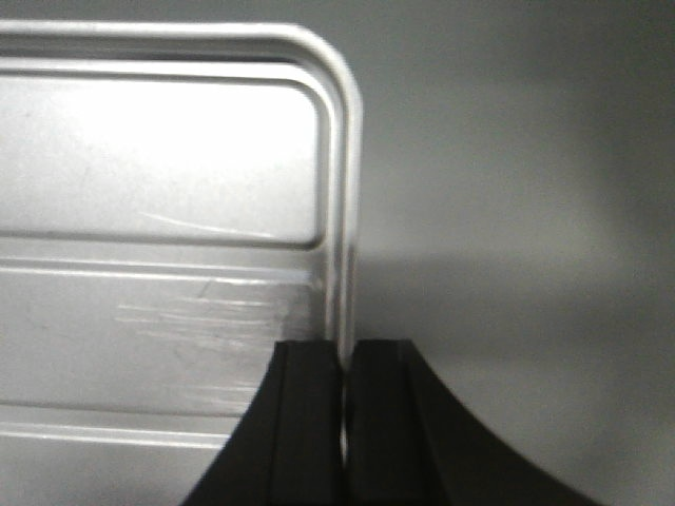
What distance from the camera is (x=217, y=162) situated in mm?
120

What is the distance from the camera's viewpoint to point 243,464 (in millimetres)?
75

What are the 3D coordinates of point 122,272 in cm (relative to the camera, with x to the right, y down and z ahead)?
(-5.6, 1.0, 13.7)

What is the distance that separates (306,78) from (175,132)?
33mm

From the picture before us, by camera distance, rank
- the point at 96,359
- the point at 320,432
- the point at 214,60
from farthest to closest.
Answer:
the point at 96,359 → the point at 214,60 → the point at 320,432

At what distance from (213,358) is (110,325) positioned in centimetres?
2.8

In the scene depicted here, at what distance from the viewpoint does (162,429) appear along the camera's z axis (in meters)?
0.141

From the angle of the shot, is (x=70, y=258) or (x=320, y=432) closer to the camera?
(x=320, y=432)

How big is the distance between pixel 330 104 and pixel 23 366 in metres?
0.103

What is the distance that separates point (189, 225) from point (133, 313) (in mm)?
29

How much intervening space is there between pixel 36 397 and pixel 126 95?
3.29 inches

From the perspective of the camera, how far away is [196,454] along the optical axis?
14.1cm

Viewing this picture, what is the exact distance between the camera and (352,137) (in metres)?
0.113

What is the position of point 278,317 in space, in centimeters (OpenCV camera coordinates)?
(-1.5, 2.0, 13.0)

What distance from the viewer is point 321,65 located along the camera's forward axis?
108 mm

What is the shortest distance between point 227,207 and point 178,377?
0.049 metres

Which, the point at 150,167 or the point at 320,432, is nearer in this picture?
the point at 320,432

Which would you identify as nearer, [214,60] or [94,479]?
[214,60]

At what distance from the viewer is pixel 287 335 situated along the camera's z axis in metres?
0.129

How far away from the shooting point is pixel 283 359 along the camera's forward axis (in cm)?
10.3

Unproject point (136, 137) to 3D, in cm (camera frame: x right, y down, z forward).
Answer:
(-4.6, -2.3, 12.0)

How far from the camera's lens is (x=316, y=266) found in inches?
4.90

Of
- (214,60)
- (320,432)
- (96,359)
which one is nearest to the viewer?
(320,432)
